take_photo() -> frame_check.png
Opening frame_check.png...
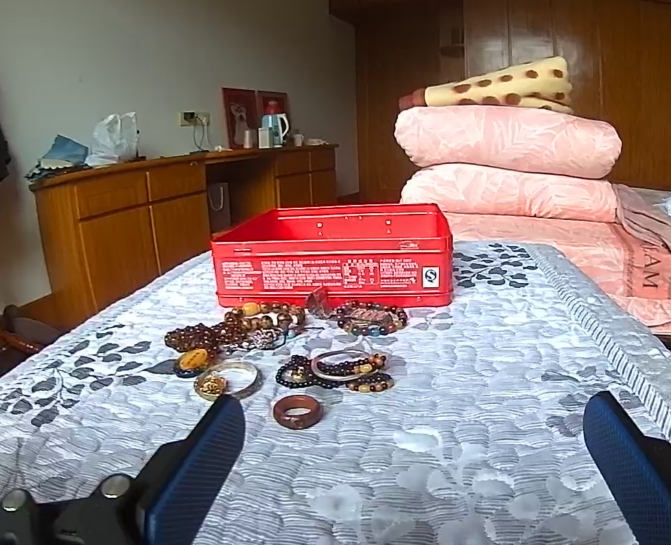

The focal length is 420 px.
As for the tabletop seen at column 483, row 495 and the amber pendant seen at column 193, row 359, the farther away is the amber pendant.
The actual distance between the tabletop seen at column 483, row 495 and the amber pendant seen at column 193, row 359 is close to 22.8 cm.
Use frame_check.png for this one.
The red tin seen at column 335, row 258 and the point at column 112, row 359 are 22.6 cm apart.
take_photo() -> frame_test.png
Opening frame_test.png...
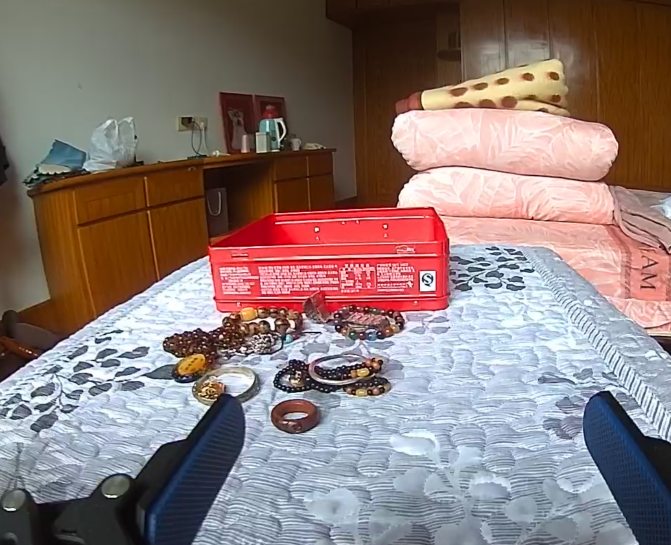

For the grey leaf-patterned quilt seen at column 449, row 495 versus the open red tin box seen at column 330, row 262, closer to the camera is the grey leaf-patterned quilt.
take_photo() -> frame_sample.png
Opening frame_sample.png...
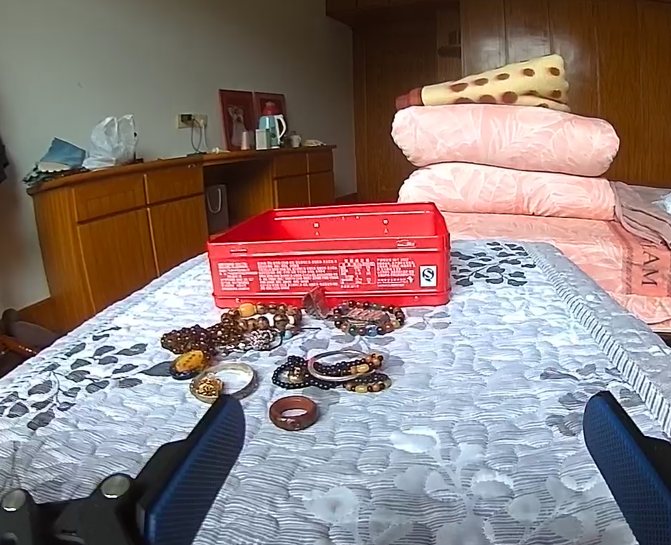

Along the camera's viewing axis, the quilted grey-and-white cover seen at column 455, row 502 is 15.9 cm out.
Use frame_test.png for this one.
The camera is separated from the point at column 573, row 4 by 256.9 cm.
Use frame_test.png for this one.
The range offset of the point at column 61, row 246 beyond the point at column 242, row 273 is 112.0 cm.
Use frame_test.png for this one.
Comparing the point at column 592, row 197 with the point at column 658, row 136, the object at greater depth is the point at column 658, row 136.
